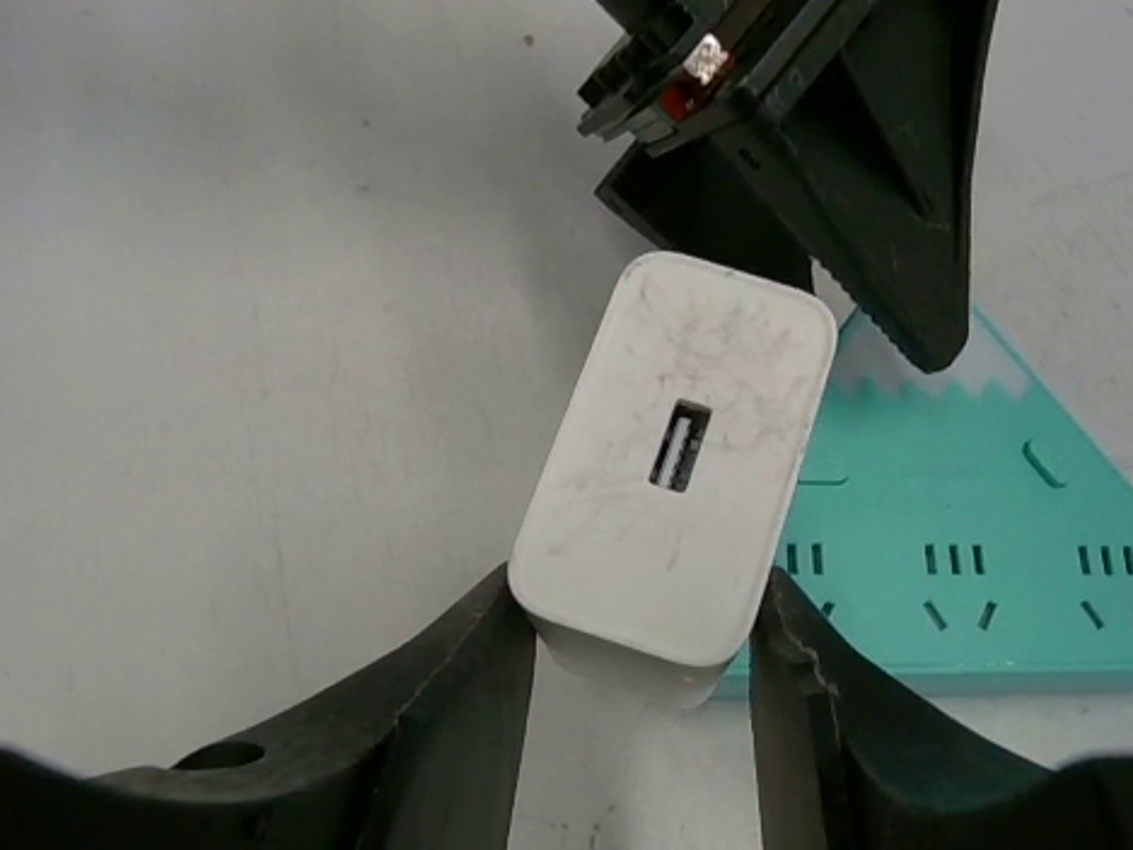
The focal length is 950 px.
Q: Let me know the depth of the white charger plug. Measure in centimetres. Format: JSON
A: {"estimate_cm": 11.7}
Q: To grasp the white charger plug, what opening width is needed, in centimetres? Format: JSON
A: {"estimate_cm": 3.1}
Q: longest dimension the white charger plug
Measure in centimetres. Format: JSON
A: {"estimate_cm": 5.8}
